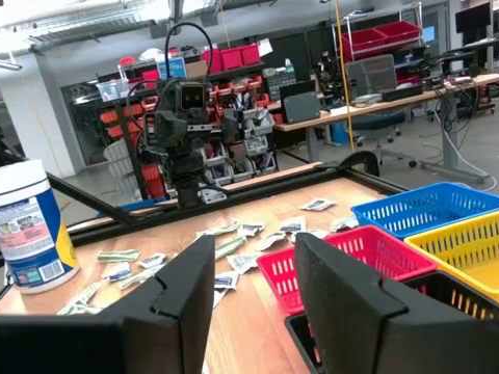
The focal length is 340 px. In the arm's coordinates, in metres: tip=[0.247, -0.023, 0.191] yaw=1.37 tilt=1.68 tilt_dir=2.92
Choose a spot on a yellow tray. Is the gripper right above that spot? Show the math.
Yellow tray: at (491, 248)
Spot straight below the gripper: below the image
Offset right in the image: about 0.259 m
Offset up in the image: about 0.249 m
Image right, in the arm's axes = (cos(yaw), sin(yaw)) = (cos(1.37), sin(1.37)) = (0.199, 0.980)
Image up, in the arm's axes = (-sin(yaw), cos(yaw)) = (-0.980, 0.199)
Move = offset right * image right + offset up * image up = 0.259 * (0.199, 0.980) + 0.249 * (-0.980, 0.199) = (-0.192, 0.303) m
Target = tip + move = (0.247, -0.023) + (-0.192, 0.303) = (0.055, 0.280) m
Length of the move = sqrt((-0.192)^2 + 0.303^2) = 0.359 m
Lined up (within 0.02 m)? 0.359 >= 0.02, so no
